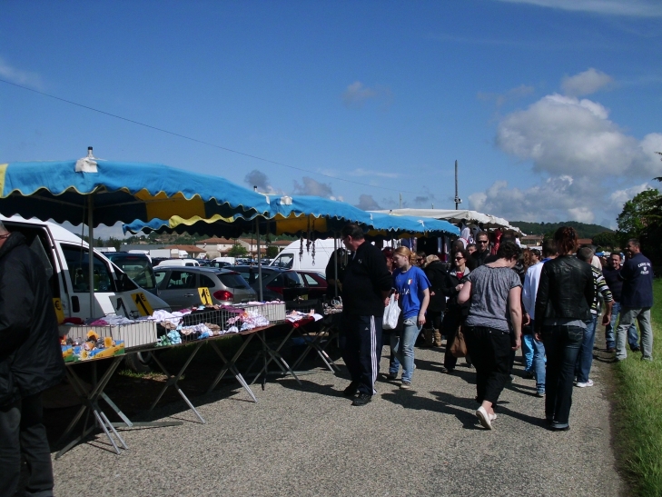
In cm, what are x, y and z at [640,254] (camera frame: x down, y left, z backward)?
(10, -474, -914)

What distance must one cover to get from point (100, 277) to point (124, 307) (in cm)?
102

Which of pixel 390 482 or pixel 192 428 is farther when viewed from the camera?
pixel 192 428

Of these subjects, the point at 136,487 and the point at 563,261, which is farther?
the point at 563,261

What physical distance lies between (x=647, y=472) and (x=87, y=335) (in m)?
4.44

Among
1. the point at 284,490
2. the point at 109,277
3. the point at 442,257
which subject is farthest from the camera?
the point at 442,257

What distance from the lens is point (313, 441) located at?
524cm

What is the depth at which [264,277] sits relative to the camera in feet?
48.6

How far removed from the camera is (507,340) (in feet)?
18.2

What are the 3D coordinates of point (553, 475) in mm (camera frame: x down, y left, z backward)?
(1699, -1665, -4467)

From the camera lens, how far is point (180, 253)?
186 feet

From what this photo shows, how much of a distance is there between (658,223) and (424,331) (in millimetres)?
45762

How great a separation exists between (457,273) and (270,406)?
156 inches

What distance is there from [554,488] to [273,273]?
430 inches

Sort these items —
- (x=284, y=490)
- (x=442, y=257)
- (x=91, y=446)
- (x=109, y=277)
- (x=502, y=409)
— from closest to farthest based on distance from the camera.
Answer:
(x=284, y=490) → (x=91, y=446) → (x=502, y=409) → (x=109, y=277) → (x=442, y=257)

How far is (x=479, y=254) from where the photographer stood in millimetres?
8834

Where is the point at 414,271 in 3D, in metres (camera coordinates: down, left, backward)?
(0.28, -1.03, -7.35)

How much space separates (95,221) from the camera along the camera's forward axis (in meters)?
7.56

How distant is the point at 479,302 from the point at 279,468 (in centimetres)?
239

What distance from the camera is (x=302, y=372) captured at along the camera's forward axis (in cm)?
806

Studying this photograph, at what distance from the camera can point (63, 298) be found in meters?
7.07

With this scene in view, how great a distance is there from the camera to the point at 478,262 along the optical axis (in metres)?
8.80
